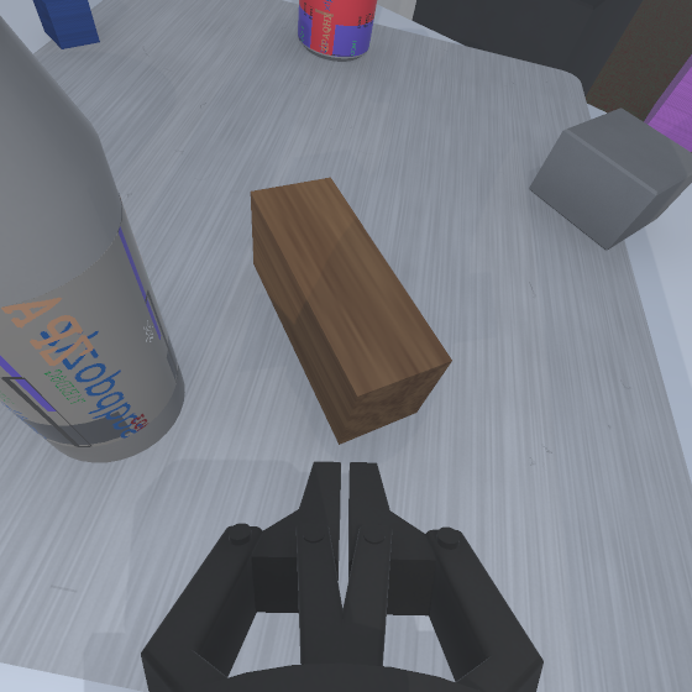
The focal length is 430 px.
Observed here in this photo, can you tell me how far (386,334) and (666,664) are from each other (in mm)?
134

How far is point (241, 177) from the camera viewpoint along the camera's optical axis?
22.8 centimetres

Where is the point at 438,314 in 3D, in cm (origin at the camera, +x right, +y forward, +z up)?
(4.2, 19.7, 1.4)

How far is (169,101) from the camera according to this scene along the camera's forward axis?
25.5cm

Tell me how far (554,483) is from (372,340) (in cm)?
9.1

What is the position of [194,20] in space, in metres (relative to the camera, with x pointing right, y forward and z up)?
(-0.109, 0.313, 0.235)

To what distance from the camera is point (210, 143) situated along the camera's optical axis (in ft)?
0.784

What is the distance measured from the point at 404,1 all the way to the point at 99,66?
1337mm

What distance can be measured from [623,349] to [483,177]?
0.127 meters

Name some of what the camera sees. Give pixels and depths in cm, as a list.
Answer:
- block [342,308]: 14.0 cm
- bottle [73,281]: 8.1 cm
- cube [67,22]: 26.0 cm

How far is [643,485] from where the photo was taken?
0.166m

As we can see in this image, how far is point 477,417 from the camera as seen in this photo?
0.561 ft

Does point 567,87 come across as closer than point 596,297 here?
No

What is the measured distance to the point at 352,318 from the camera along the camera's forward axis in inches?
5.45

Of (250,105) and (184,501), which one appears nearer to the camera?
(184,501)

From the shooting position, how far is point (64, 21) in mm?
259

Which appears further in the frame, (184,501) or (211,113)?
(211,113)

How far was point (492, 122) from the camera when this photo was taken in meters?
0.296
